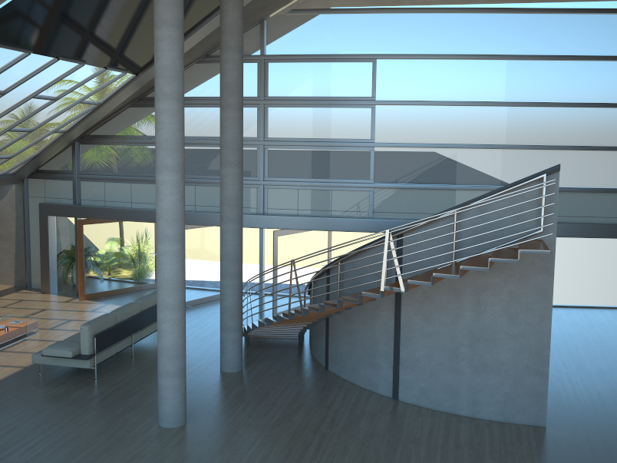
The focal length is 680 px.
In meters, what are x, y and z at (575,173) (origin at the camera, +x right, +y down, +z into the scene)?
(5.67, -1.22, 14.32)

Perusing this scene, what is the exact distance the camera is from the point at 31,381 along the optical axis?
11.0 meters

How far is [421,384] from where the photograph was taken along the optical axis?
10084 mm

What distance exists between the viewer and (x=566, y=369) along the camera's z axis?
11854mm

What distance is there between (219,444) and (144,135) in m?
9.09

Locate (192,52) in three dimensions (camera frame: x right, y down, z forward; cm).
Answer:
(-250, -385, 1464)

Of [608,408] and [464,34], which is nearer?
[608,408]

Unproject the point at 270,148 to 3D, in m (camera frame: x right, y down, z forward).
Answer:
(-0.84, -1.84, 15.06)

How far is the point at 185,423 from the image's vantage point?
948 centimetres

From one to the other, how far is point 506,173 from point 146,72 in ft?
25.8

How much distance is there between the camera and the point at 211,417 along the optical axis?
382 inches

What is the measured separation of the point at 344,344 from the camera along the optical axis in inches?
442

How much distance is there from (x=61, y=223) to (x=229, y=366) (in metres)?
9.81

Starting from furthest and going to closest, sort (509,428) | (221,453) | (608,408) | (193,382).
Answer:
(193,382)
(608,408)
(509,428)
(221,453)

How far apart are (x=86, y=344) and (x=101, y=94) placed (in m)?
5.77

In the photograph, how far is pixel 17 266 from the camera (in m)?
18.0

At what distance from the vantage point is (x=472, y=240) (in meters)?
9.45

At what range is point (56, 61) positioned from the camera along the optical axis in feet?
38.0

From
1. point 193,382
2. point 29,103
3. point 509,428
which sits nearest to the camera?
point 509,428

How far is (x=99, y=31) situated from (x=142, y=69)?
2770mm

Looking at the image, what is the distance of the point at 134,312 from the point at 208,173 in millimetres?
4299

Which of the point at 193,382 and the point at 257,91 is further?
the point at 257,91

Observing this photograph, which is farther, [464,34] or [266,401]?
[464,34]
